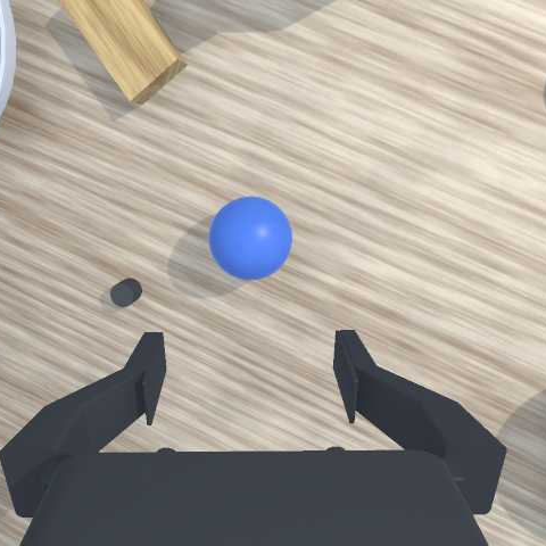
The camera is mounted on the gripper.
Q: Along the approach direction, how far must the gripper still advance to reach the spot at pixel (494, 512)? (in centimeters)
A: Approximately 12.6 centimeters
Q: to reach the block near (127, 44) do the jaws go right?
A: No
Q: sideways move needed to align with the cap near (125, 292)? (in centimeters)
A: 9.4 centimeters left
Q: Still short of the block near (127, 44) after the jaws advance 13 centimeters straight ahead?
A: Yes
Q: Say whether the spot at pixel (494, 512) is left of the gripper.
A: No
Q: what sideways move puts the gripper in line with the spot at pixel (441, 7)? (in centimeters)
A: 11.9 centimeters right
